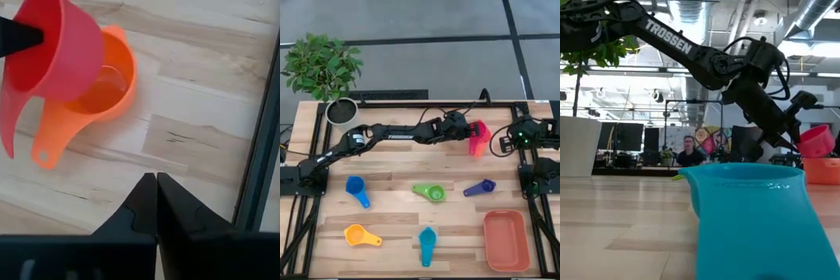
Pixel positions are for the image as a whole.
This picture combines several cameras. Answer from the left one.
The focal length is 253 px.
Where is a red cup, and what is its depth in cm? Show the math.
Location: (45, 57)
Endpoints: (4, 71), (86, 89)
Size in the image = √((86 − 4)² + (89 − 71)²) = 84 px
Real size ≈ 6.7 cm
Depth = focal length × real size / size in the image = 253 × 6.7 / 84 = 20.2 cm
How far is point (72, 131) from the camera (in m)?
0.249
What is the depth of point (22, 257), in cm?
3.4
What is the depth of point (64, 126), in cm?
25.0
